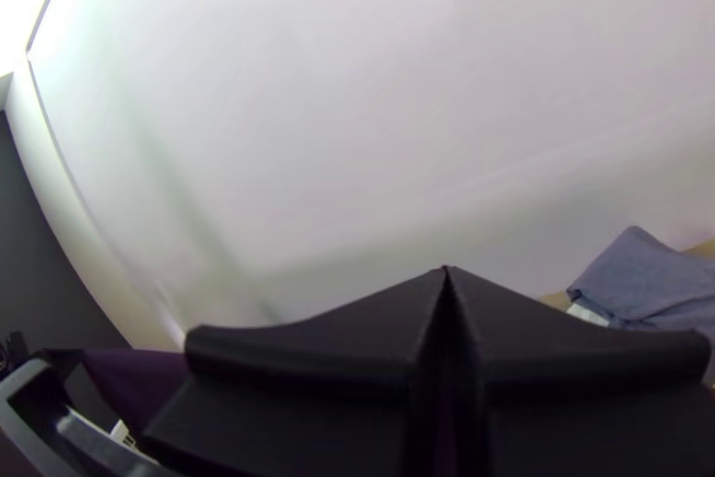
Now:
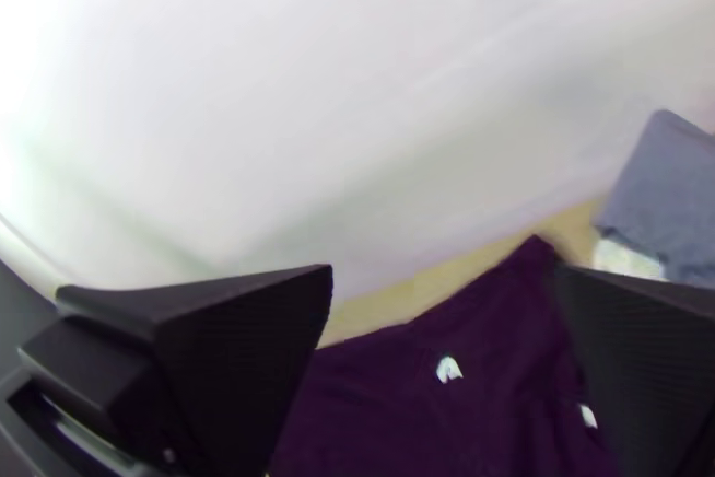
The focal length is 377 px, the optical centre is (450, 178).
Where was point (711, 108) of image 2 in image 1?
[687, 239]
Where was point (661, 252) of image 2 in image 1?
[609, 310]
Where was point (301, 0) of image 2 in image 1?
[407, 95]
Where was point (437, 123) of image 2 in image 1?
[474, 209]
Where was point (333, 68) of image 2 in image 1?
[414, 149]
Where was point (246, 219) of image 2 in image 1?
[299, 243]
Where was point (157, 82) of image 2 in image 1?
[279, 111]
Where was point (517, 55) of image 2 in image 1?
[540, 172]
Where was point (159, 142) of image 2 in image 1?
[256, 155]
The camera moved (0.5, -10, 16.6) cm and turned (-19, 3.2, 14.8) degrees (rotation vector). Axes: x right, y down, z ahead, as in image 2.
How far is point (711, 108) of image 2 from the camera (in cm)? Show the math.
In image 1: (687, 239)
Lens distortion: too large to triangulate
Depth: about 48.2 cm
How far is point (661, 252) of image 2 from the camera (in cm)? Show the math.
In image 1: (609, 310)
Lens distortion: too large to triangulate
Depth: about 28.9 cm
